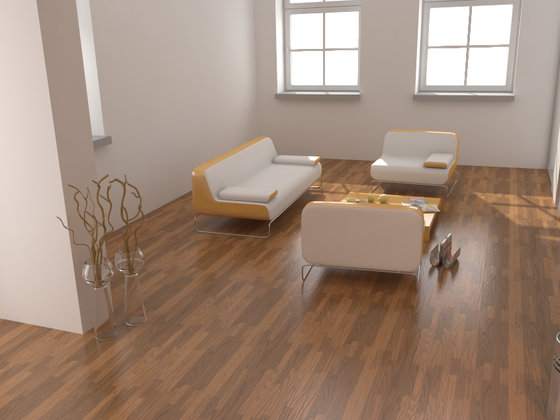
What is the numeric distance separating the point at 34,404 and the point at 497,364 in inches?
106

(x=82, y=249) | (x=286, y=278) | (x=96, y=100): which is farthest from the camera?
(x=96, y=100)

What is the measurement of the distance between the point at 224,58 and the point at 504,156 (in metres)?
4.16

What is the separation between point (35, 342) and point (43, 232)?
743mm

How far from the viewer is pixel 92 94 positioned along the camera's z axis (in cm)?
571

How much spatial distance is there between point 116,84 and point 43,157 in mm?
2466

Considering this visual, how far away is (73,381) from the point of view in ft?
11.2

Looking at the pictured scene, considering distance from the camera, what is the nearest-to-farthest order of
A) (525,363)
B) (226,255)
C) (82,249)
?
(525,363)
(82,249)
(226,255)

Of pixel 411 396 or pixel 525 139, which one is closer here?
pixel 411 396

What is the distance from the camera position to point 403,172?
702 centimetres

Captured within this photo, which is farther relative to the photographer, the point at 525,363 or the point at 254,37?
the point at 254,37

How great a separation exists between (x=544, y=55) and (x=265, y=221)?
4.48m

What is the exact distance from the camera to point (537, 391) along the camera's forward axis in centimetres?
325

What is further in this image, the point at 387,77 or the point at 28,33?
the point at 387,77

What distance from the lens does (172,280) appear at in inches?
189

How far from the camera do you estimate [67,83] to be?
363 cm

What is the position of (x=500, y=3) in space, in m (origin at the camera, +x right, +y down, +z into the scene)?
(2.99, -2.81, 8.15)

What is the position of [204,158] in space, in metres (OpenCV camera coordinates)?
(-1.01, -0.69, 7.86)

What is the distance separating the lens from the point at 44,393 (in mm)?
3297

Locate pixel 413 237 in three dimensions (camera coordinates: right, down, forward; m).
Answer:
(0.98, 0.20, 4.36)

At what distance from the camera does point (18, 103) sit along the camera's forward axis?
3.59m

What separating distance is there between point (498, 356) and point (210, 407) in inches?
69.7

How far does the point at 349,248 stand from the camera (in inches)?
178
